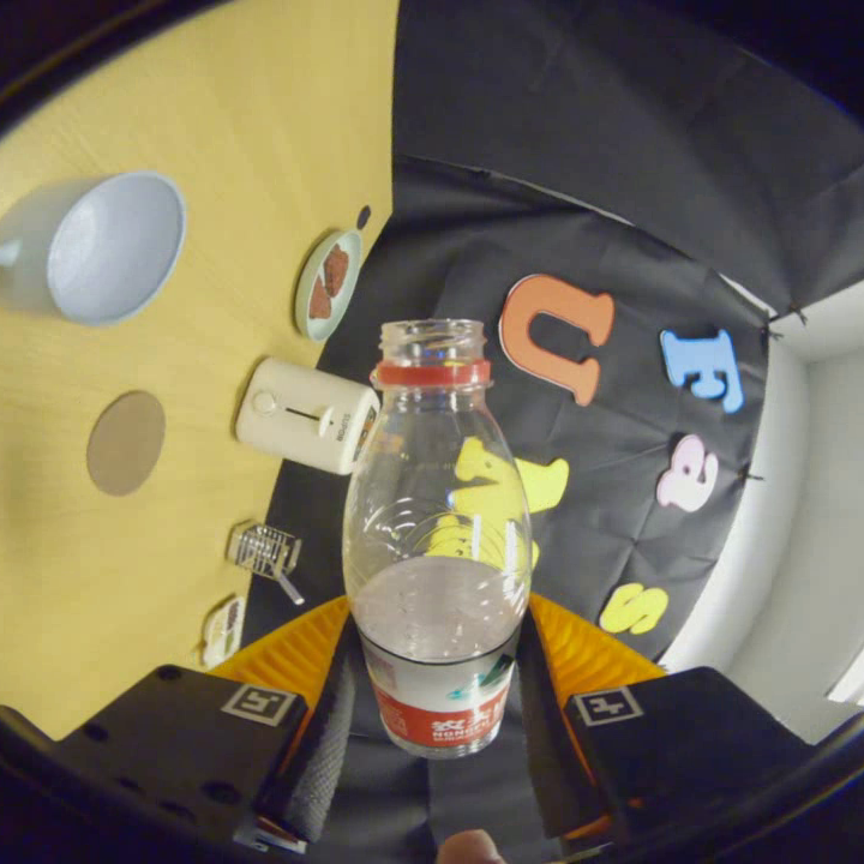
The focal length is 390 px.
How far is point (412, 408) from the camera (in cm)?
10.2
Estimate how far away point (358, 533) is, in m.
0.106
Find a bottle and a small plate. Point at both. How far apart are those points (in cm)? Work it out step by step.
Bottle: pixel (433, 535), depth ≈ 9.8 cm
Small plate: pixel (333, 241), depth ≈ 49.6 cm
Difference in the image plane ≈ 40.5 cm
Depth difference = 49.6 - 9.8 = 39.8 cm
Straight-line distance = √(difference in the image plane² + depth difference²) = √(40.5² + 39.8²) = 56.8 cm
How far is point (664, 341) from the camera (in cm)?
99.2
